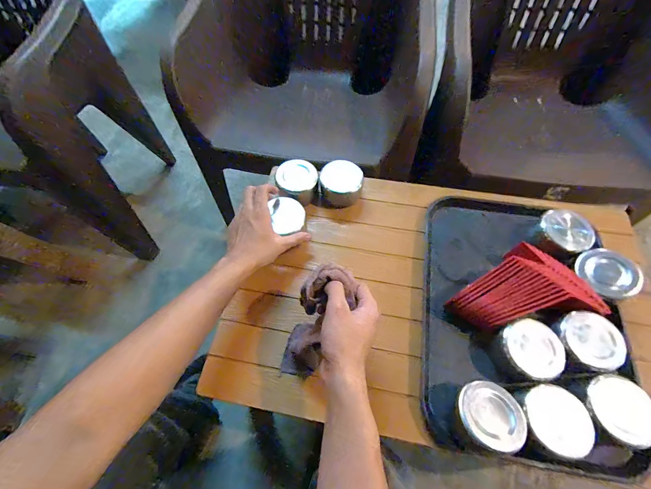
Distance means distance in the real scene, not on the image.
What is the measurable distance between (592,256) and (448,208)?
8.87 inches

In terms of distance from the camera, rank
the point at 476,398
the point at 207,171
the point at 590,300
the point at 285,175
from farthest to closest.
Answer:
the point at 207,171
the point at 285,175
the point at 590,300
the point at 476,398

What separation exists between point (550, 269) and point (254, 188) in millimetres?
480

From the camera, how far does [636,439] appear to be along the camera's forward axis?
35.8 centimetres

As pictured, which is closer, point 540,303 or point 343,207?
point 540,303

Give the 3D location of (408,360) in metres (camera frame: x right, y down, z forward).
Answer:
(0.126, 0.176, 0.455)

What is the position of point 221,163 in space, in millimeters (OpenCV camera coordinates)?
(-274, -212, 787)

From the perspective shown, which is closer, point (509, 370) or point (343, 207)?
point (509, 370)

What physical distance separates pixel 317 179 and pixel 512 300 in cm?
38.1

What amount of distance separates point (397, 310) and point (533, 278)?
20.6 cm

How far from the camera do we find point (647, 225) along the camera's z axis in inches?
41.77

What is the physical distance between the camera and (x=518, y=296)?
0.439m

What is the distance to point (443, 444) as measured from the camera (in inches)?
15.86

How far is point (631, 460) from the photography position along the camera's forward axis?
1.250 ft

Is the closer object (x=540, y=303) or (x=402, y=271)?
(x=540, y=303)

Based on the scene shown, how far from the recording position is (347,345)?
0.327 m

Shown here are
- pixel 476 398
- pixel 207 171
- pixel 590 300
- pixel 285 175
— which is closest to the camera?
pixel 476 398

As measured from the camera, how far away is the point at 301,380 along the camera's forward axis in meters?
0.447

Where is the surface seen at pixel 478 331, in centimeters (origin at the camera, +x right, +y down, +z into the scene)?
(22.1, 12.5, 43.0)

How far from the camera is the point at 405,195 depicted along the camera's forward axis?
58.7 centimetres

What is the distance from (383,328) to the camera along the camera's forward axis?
477 mm

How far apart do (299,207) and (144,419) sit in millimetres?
389

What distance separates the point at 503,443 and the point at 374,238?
1.142 ft
